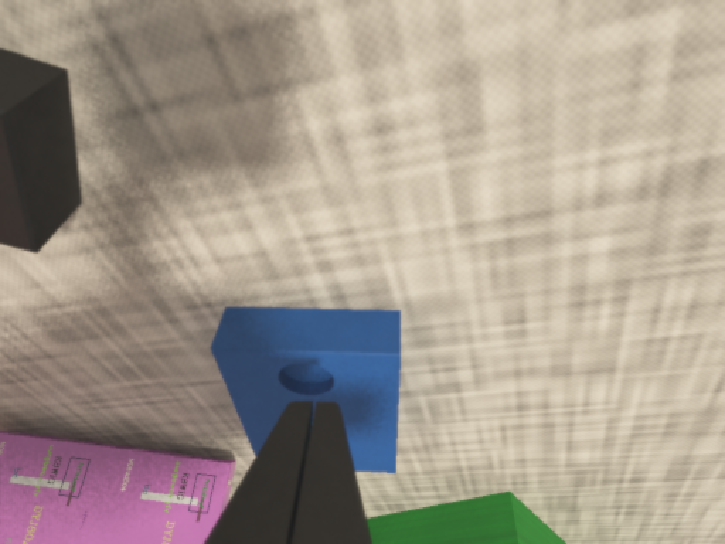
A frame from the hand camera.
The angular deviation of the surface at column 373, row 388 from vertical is 90°.
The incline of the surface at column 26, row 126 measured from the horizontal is 90°.
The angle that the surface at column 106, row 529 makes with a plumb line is 26°.
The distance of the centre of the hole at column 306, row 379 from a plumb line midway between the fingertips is 2.1 cm.
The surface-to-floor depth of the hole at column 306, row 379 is 0.4 cm.
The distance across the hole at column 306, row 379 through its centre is 1.7 cm.
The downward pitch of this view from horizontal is 47°.
